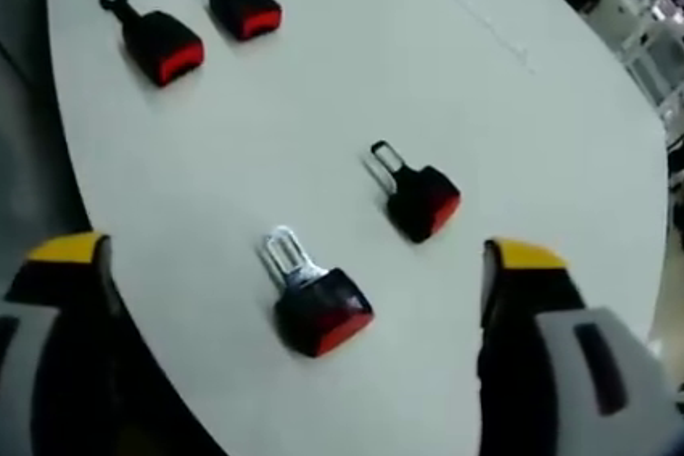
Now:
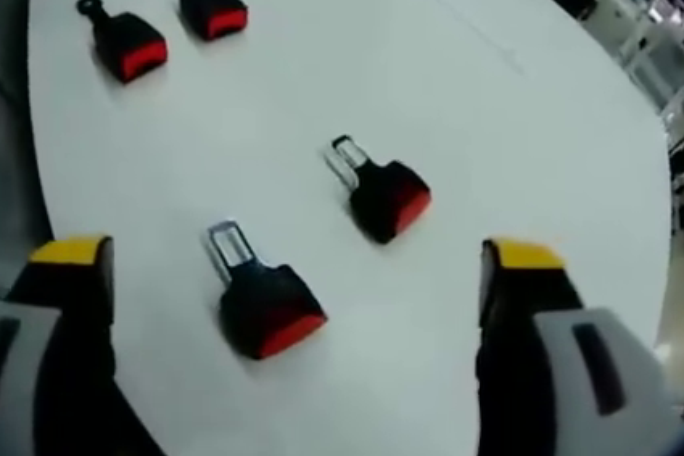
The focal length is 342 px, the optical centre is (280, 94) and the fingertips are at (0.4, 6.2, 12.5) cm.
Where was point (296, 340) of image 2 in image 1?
[348, 338]
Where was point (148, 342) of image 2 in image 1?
[203, 343]
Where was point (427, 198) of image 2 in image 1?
[458, 201]
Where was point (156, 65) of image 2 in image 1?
[192, 67]
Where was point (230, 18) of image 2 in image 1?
[265, 18]
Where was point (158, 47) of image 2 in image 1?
[195, 49]
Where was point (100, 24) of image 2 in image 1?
[130, 23]
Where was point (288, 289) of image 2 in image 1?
[341, 291]
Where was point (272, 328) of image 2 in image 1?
[326, 327]
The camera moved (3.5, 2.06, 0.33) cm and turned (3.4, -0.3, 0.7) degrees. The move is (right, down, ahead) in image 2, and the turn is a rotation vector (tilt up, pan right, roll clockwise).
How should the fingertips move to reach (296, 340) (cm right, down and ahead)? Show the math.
In image 1: (348, 338)
Lens distortion: too large to triangulate
Estimated depth ≈ 15.6 cm
Right of the camera ≈ 0.9 cm
Down from the camera ≈ 13.9 cm
From the fingertips = (right, down, depth) − fingertips = (0.9, 13.9, 15.6) − (0.4, 6.2, 12.5) = (0.5, 7.7, 3.1) cm
Between the fingers? no
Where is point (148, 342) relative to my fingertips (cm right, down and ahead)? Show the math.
In image 1: (203, 343)
Lens distortion: too large to triangulate
Estimated depth ≈ 15.1 cm
Right of the camera ≈ -7.8 cm
Down from the camera ≈ 14.7 cm
From the fingertips = (right, down, depth) − fingertips = (-7.8, 14.7, 15.1) − (0.4, 6.2, 12.5) = (-8.2, 8.5, 2.6) cm
Between the fingers? no
